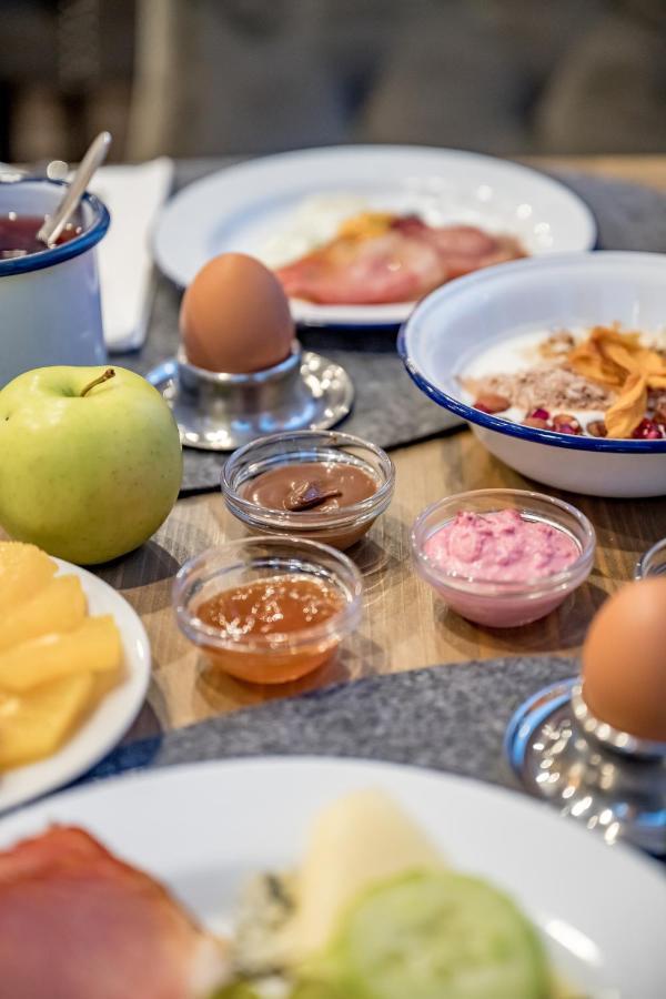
**Question:** How long does the silver egg cup near (x=253, y=399) measure from end to end?
**Answer:** 0.079 meters.

**Question:** is the glass bowl near (x=254, y=568) thinner than 0.037 meters across
(Y/N)
**Answer:** N.

**Question:** Seen from the camera, which is farther off, the silver egg cup near (x=253, y=399) or the glass bowl near (x=254, y=568)?
**Answer:** The silver egg cup.

**Question:** Give the depth of the white plate near (x=383, y=189) relative to the camera.
**Answer:** 1.030 meters.

